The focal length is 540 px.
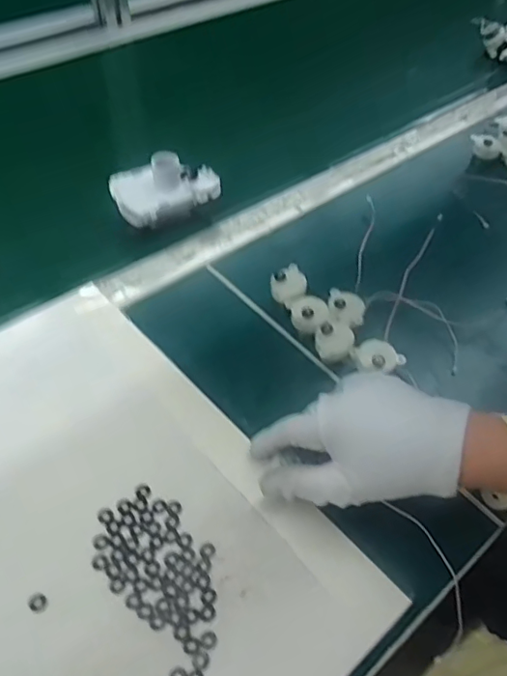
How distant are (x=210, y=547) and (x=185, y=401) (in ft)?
0.407

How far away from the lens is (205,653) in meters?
0.314

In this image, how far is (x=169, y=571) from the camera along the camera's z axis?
34.8cm

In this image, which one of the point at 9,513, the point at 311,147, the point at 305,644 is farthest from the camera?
the point at 311,147

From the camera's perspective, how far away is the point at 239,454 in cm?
40.6

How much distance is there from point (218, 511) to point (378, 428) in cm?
12.8

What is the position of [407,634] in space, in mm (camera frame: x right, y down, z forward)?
(100, 193, 330)

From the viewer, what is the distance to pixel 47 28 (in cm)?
87.0

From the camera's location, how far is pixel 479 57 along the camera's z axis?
87.8 cm

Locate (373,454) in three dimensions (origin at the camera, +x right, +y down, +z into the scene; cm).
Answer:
(7.8, 7.6, 34.3)

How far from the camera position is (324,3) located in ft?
2.558

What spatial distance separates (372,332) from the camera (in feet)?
1.587

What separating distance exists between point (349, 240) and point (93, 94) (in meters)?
0.555

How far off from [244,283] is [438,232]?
210 mm

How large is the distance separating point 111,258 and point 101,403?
55.0 cm

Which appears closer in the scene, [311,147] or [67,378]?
[67,378]

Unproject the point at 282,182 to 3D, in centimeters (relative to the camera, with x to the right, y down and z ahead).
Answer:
(4.8, -24.7, 90.7)

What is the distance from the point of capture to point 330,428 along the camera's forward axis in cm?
34.8

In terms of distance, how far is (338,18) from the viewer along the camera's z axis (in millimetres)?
779

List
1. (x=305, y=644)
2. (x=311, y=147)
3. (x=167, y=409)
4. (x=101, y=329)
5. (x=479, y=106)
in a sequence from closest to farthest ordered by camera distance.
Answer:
(x=305, y=644), (x=167, y=409), (x=101, y=329), (x=479, y=106), (x=311, y=147)

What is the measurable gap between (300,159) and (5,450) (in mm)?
654

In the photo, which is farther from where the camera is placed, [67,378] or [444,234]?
[444,234]

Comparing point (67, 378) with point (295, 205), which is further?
point (295, 205)
